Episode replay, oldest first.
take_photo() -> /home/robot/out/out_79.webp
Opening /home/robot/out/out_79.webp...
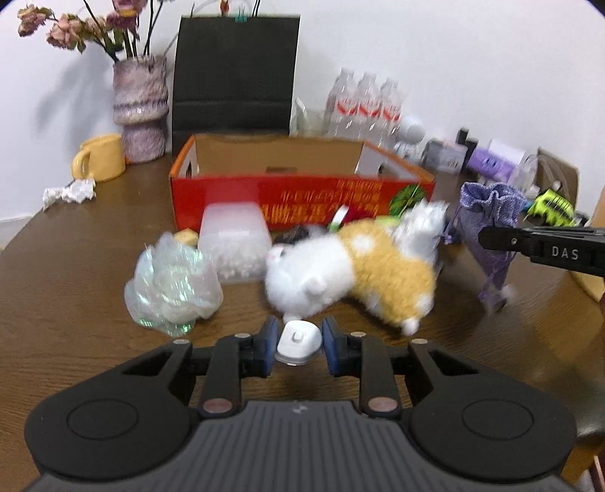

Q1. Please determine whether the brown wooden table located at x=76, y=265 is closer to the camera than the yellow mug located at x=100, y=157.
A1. Yep.

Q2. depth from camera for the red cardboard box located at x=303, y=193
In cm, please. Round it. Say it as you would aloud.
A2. Thirty-one centimetres.

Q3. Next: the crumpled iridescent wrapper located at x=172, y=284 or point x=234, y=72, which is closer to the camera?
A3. The crumpled iridescent wrapper located at x=172, y=284.

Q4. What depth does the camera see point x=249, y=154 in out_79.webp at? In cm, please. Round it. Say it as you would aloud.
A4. Forty-nine centimetres.

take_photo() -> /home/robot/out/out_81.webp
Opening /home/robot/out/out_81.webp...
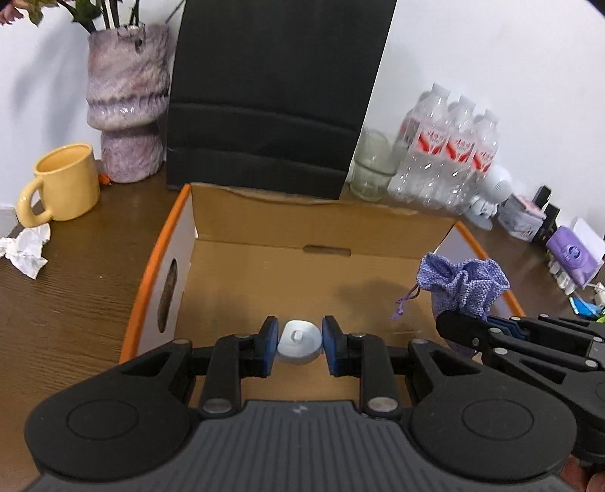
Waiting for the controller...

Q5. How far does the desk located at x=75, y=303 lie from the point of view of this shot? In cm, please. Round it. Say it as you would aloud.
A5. Twenty-one centimetres.

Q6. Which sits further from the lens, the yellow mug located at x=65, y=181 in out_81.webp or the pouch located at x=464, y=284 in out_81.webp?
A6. The yellow mug.

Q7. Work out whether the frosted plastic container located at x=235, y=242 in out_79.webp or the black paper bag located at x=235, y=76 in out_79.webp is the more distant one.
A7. The black paper bag.

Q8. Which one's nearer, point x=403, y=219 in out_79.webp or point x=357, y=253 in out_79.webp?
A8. Point x=357, y=253 in out_79.webp.

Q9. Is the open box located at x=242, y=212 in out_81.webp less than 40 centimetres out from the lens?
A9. Yep.

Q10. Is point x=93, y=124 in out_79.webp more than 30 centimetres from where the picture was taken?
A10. Yep.

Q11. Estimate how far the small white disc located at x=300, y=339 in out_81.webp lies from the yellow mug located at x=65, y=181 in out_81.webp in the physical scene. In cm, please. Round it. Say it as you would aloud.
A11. Thirty-five centimetres.

